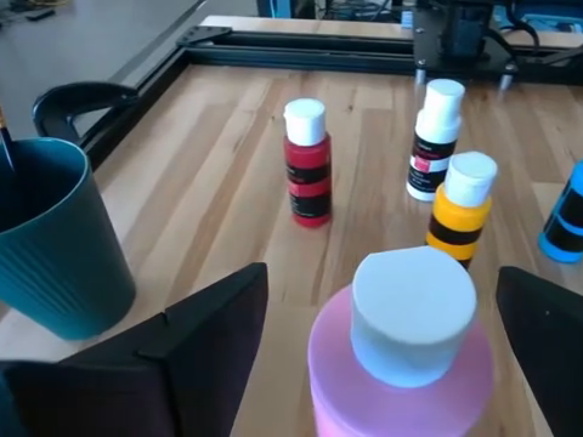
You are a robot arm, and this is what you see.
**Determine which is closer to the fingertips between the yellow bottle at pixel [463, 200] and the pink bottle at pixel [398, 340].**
pink bottle

